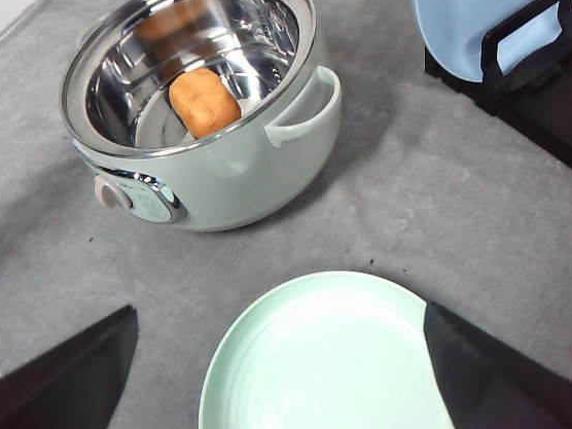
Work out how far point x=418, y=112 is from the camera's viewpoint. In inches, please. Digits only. 19
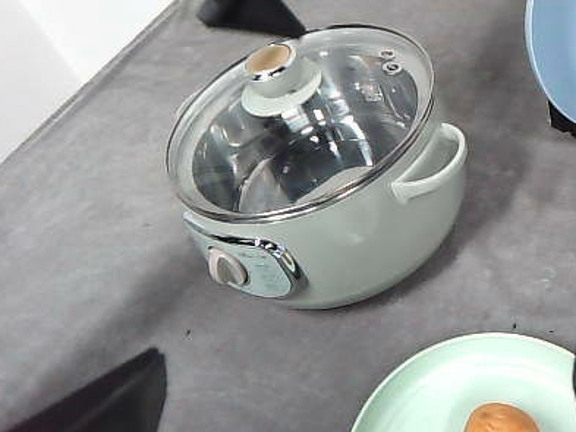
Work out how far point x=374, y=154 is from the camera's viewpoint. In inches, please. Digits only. 25
